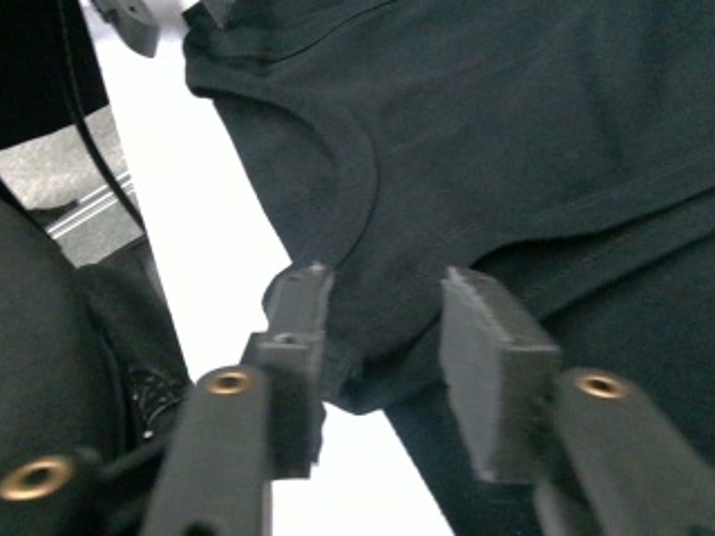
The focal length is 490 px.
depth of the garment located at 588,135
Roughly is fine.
18cm
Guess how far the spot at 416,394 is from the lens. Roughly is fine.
14cm
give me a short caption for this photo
gripper over dark clothing on a white table
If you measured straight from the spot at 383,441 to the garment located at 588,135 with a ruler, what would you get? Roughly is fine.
13cm
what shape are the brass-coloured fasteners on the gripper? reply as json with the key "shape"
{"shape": "round"}
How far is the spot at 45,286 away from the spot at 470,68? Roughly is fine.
23cm
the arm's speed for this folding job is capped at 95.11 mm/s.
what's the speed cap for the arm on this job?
95.11 mm/s
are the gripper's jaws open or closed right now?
open
